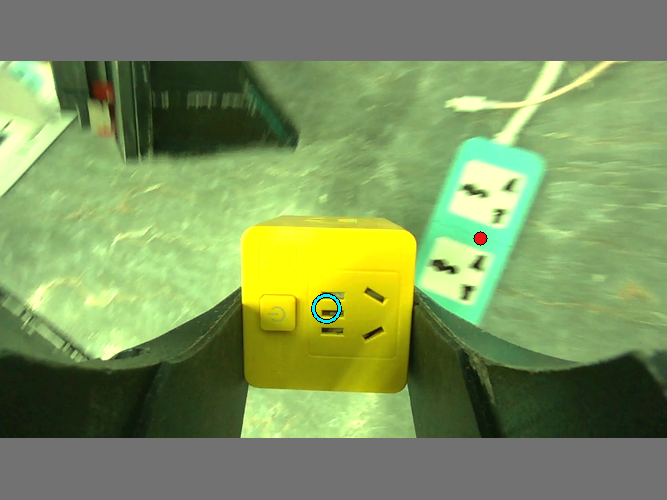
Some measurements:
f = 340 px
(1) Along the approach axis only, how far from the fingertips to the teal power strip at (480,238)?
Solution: The teal power strip at (480,238): 5.2 centimetres.
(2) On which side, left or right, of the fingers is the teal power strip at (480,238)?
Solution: Should be right.
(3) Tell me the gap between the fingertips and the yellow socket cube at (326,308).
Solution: Something like 3.6 centimetres.
